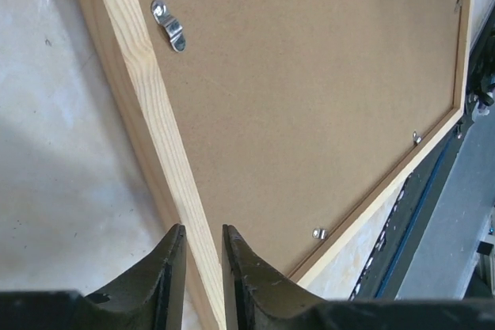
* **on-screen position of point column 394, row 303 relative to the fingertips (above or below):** Below.
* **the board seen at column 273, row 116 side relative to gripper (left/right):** Right.
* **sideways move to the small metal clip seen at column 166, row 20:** 17 millimeters to the left.
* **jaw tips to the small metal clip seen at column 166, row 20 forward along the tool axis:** 74 millimeters.
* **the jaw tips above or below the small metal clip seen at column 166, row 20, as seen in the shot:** Below.
